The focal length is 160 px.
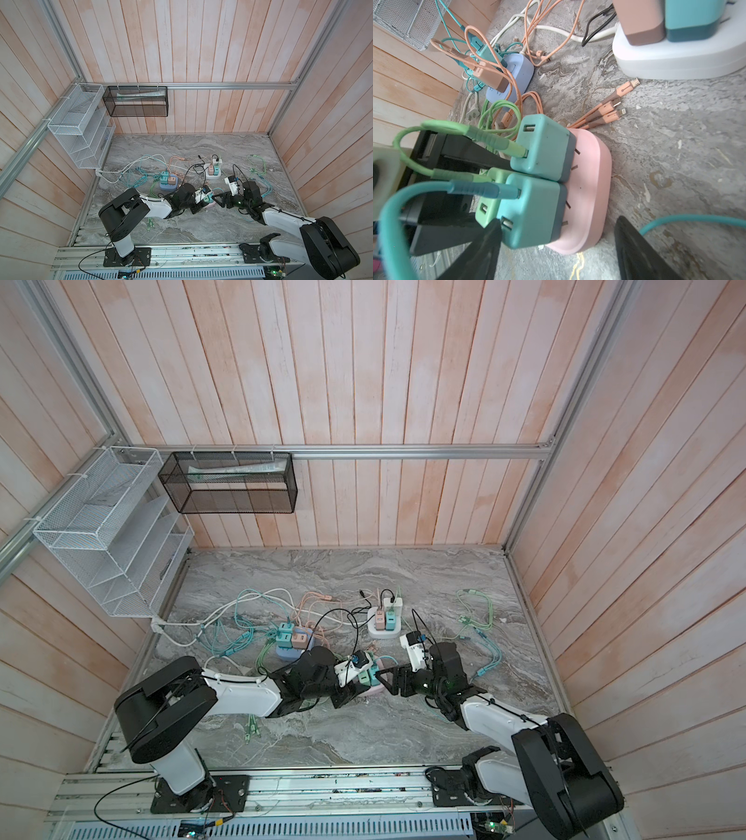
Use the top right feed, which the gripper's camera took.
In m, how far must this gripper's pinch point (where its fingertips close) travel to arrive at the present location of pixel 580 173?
0.043

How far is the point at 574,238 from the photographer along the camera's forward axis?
0.375ft

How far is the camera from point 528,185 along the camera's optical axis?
3.83 inches

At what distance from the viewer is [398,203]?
0.064m

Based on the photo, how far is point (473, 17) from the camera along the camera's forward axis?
0.611 meters

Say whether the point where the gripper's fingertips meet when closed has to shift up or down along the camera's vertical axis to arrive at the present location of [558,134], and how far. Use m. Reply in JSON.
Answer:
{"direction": "up", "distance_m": 0.052}

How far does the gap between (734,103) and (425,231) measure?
0.751ft

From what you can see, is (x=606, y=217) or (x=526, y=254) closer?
(x=606, y=217)

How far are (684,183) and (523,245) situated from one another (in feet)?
0.375

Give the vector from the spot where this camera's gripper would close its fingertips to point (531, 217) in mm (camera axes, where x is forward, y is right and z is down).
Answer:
(2, -13, -4)

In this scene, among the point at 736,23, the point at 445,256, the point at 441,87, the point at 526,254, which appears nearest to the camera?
the point at 736,23

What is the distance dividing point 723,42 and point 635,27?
0.051 m

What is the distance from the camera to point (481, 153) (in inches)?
5.23

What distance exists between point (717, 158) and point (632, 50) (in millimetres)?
96

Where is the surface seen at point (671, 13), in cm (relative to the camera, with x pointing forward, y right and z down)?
(9.6, 6.8, -7.2)

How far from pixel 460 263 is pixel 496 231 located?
2.2 cm

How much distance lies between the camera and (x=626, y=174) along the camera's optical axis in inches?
5.39

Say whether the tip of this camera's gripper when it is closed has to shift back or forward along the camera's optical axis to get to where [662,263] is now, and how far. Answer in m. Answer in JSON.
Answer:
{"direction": "back", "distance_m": 0.033}

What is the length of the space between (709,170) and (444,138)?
197mm

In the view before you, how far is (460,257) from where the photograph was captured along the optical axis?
6.3 centimetres

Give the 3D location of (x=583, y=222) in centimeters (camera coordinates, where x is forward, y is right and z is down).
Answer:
(11.4, 1.7, 5.5)

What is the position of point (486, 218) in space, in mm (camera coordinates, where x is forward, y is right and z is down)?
(112, -52, 53)

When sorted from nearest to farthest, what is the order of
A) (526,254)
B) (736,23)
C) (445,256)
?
(736,23), (526,254), (445,256)

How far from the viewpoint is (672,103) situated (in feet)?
0.432

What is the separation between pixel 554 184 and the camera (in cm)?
11.2

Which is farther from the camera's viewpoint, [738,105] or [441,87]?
[441,87]

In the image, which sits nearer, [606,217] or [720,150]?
[720,150]
